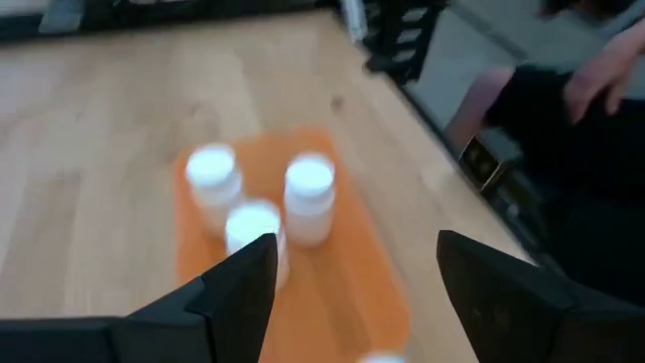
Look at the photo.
Distance from the claw tips to the bottle at pixel x=309, y=195 is estimated at 5.0 inches.
